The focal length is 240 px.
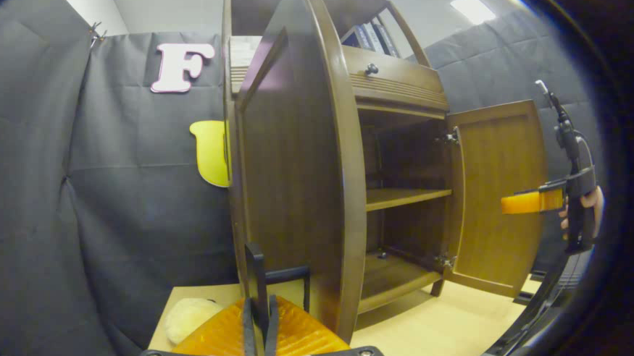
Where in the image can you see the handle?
[284, 278]

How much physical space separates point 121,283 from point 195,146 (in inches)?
28.45

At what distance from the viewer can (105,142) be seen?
1.945 ft

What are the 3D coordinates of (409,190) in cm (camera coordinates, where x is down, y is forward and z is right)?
(4.3, 69.4, 29.6)

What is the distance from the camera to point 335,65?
0.134 metres

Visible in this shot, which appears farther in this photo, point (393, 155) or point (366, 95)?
point (393, 155)

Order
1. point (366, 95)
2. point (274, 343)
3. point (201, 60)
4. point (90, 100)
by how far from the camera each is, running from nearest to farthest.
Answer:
point (274, 343), point (366, 95), point (90, 100), point (201, 60)

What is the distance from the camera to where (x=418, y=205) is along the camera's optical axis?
2.416ft

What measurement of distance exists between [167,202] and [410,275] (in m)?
0.925

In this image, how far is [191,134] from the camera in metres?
0.827

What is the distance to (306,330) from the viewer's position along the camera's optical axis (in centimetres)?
9.2

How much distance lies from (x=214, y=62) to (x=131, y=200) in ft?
2.660

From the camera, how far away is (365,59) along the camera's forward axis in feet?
1.518

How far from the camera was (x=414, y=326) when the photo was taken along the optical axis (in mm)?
489

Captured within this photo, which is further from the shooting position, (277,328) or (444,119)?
(444,119)

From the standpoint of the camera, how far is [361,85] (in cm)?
44.8

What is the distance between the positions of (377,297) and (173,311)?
537 millimetres

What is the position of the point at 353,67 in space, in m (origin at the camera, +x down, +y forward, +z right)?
(-0.266, 0.445, 0.092)

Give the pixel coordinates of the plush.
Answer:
(186, 317)
